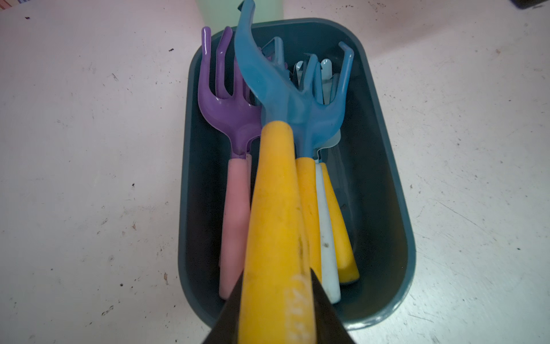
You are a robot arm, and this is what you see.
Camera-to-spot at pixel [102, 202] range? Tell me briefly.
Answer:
Roughly 8.5in from the viewpoint.
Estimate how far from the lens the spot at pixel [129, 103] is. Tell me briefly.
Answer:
Approximately 9.8in.
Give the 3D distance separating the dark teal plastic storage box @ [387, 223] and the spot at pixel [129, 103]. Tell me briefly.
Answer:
About 12.5in.
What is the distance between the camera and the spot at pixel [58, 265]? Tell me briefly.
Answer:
It's about 7.8in away.
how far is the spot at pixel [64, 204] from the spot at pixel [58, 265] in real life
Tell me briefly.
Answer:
Looks like 2.3in.
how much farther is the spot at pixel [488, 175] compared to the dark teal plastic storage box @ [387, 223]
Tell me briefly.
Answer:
2.1in behind.
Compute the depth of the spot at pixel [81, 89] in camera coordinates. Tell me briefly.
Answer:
10.3in from the camera.
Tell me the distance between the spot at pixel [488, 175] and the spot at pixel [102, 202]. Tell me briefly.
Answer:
Estimated: 16.6in.
